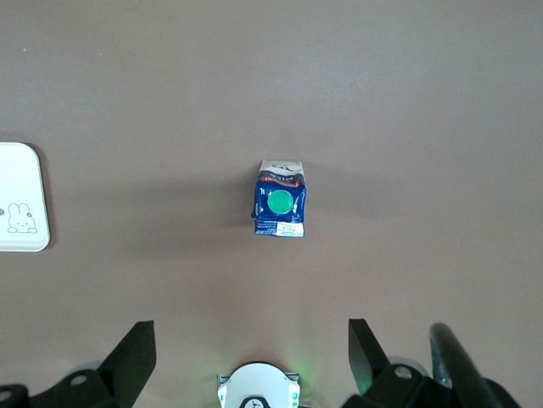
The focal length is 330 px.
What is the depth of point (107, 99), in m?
0.606
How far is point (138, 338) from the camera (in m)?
0.133
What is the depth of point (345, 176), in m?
0.638
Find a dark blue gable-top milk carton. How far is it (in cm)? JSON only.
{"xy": [280, 190], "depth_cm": 44.6}
